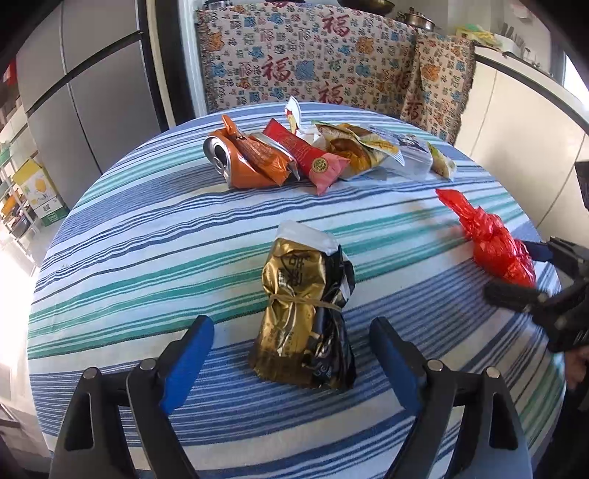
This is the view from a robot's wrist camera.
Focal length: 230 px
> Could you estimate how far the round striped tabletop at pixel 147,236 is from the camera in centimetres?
roughly 15.1 cm
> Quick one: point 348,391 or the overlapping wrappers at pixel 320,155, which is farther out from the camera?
the overlapping wrappers at pixel 320,155
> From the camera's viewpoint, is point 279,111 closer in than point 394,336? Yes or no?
no
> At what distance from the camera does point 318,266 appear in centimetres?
roughly 9.4 cm
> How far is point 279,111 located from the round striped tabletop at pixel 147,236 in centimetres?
roughly 29.6 cm
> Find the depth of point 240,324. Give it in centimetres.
roughly 11.4 cm
